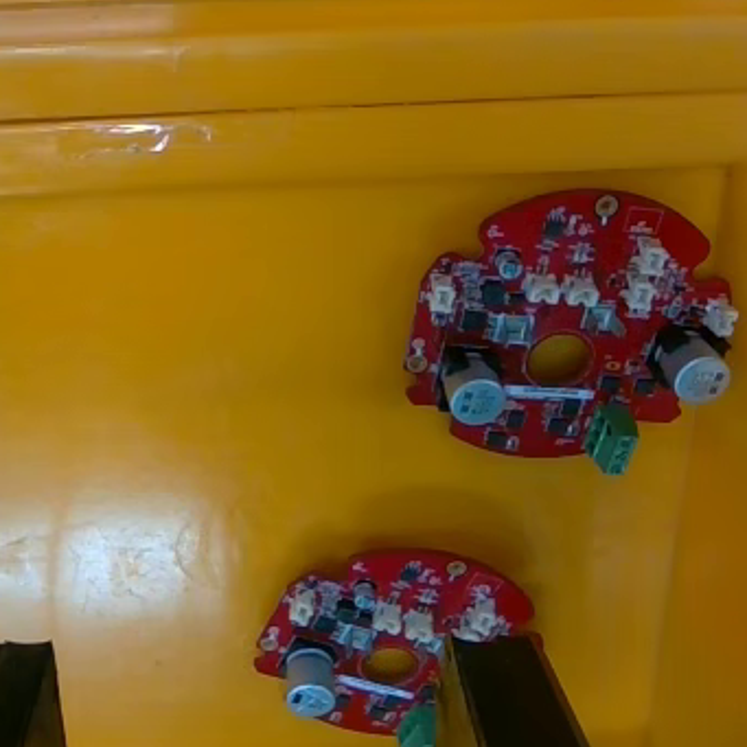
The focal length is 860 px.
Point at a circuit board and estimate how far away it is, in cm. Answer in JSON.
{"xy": [616, 274], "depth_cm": 24.0}
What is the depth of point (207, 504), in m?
0.277
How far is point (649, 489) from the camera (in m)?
0.280
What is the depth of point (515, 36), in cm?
16.9
